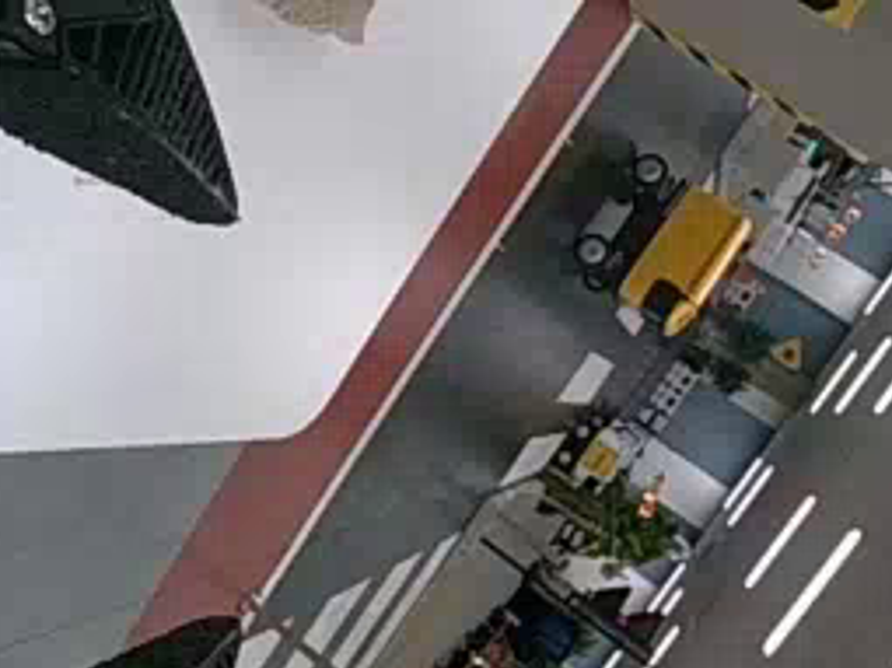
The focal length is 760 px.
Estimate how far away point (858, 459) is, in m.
7.804
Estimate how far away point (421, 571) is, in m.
6.055
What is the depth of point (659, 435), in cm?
1540.4
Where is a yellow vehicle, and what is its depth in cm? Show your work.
Pixel: (697, 246)
Endpoints: (650, 314), (725, 205)
Apparent size = √((725 - 650)² + (314 - 205)²) = 132 px
Actual size ≈ 69.9 cm
Distance = focal length · actual size / apparent size = 760 · 69.9 / 132 = 402.5 cm
